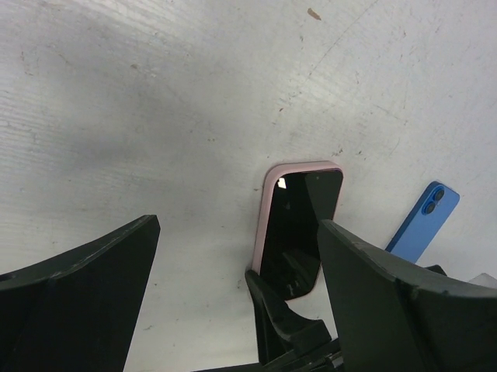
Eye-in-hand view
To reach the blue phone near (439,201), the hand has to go right.
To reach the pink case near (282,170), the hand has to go right.
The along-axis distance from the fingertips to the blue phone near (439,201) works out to 13.8 cm.
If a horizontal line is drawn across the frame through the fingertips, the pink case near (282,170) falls above it.
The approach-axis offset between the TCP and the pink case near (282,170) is 8.8 cm.
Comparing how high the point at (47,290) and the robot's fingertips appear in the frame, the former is lower.
